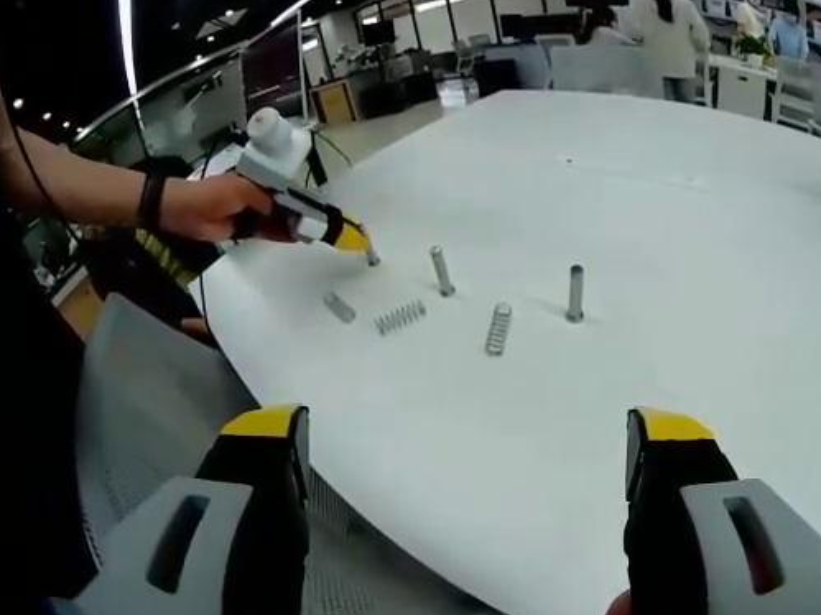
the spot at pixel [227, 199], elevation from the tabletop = 16.9 centimetres
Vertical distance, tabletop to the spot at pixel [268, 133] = 20.9 centimetres
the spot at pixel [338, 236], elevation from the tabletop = 7.2 centimetres
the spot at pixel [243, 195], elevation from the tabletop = 16.3 centimetres
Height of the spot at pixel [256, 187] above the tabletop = 16.3 centimetres
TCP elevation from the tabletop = 12.1 centimetres
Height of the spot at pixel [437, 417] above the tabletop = 0.0 centimetres
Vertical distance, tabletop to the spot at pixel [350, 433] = 0.0 centimetres
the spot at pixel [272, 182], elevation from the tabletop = 16.0 centimetres
